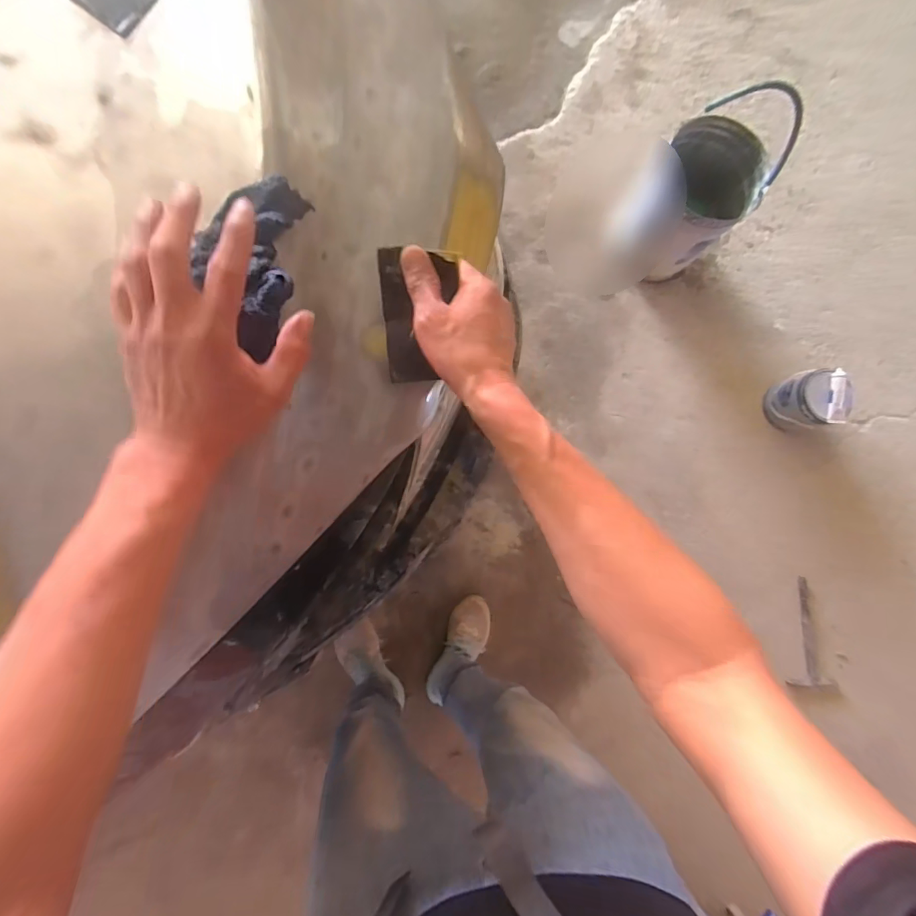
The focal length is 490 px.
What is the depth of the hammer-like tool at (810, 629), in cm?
151.7
